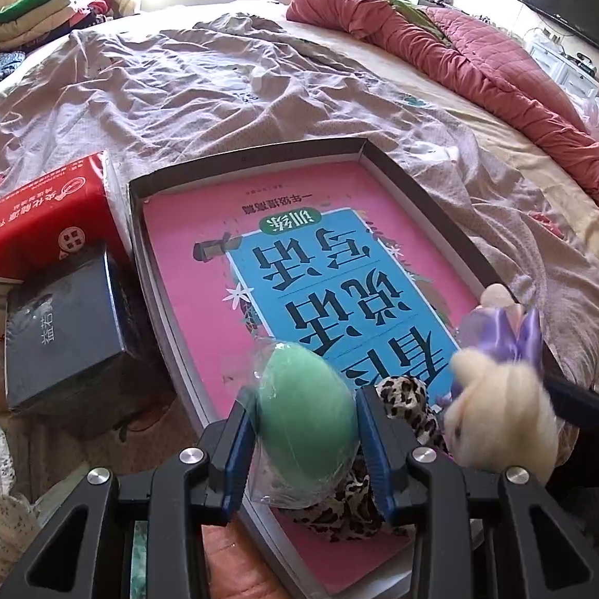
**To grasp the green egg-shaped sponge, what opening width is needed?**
Best guess: 3.3 cm.

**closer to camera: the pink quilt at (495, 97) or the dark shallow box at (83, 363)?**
The dark shallow box is closer to the camera.

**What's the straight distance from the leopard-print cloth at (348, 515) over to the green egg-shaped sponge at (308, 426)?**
Roughly 6.7 cm.

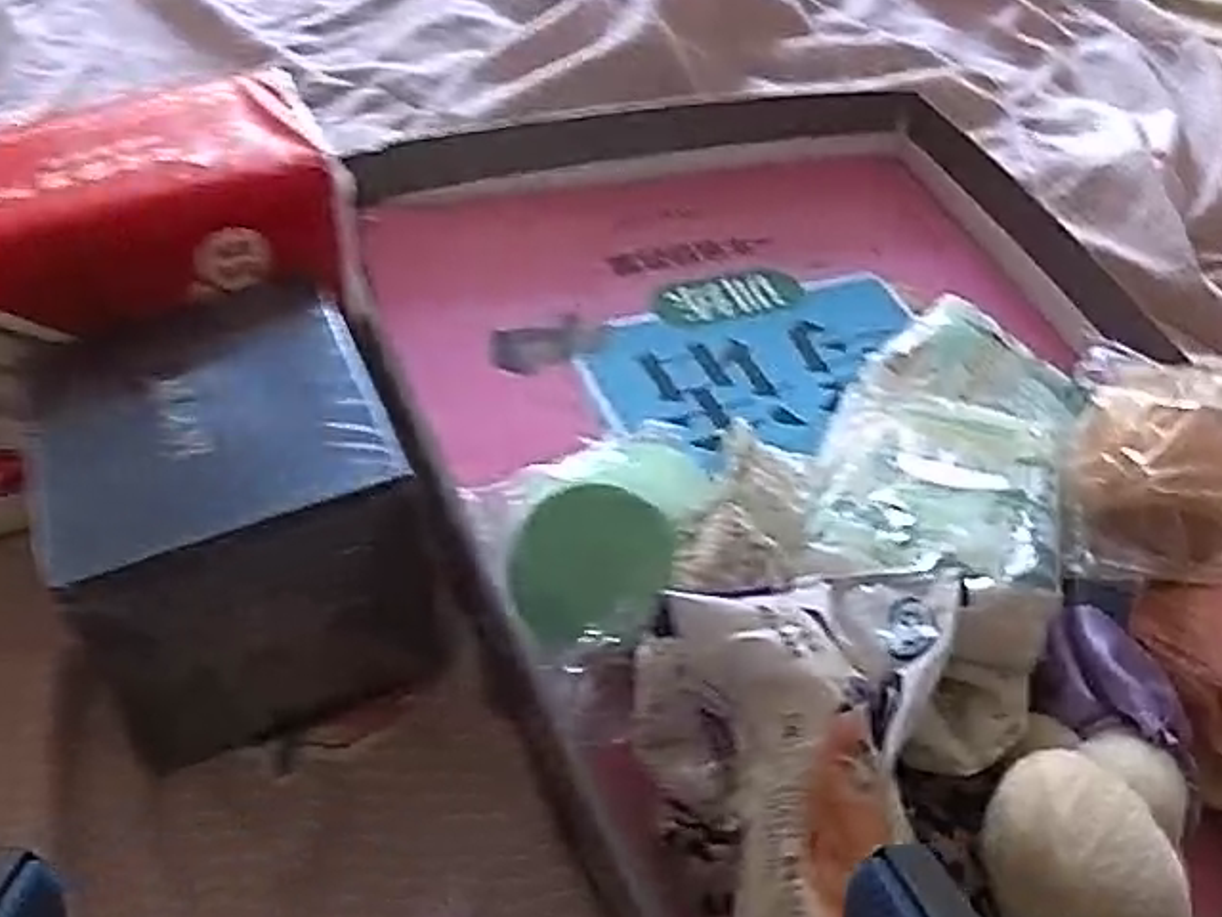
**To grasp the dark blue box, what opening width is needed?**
Best guess: 7.4 cm.

